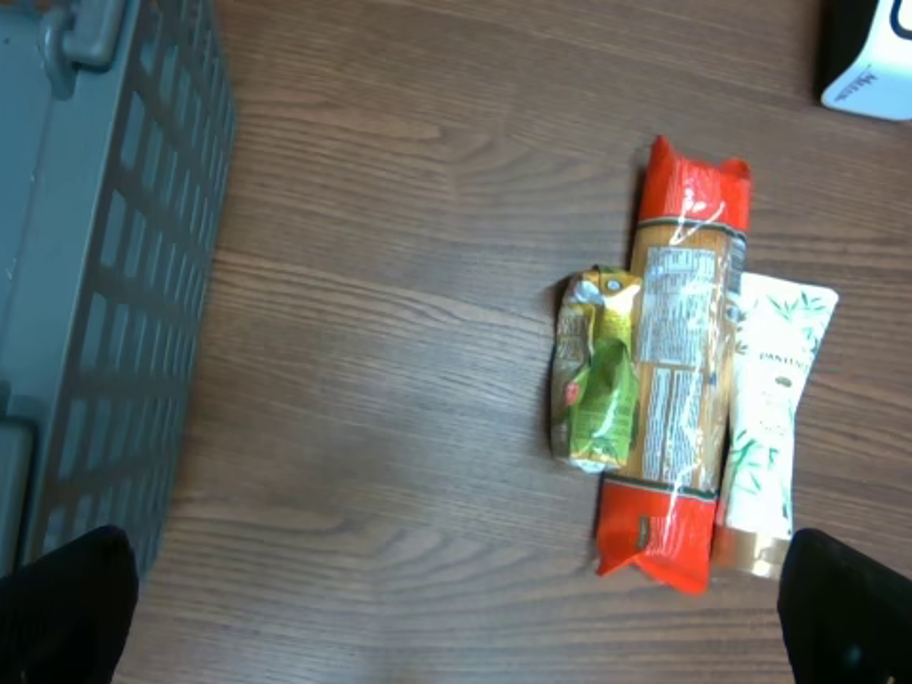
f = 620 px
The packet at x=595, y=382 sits 31.1 centimetres from the gripper's fingertips.
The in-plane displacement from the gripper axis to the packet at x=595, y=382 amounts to 9.3 centimetres to the right and 12.3 centimetres down.
